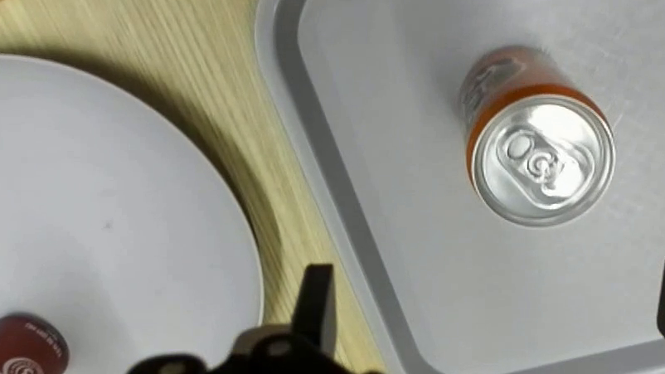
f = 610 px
Query: which is nearer, the spot at <578, 263> or the spot at <20, 236>
Result: the spot at <578, 263>
Query: Is the separation between the spot at <587, 347> and the camera under 0.6 metres?
Result: yes
Query: What's the z-distance of the spot at <411, 72> from the camera? No need to be exact.
Result: 0.33 metres
Query: I need the actual distance from the spot at <42, 208> to the spot at <445, 185>, not the on-screen one. No need to be exact.
Result: 0.25 metres
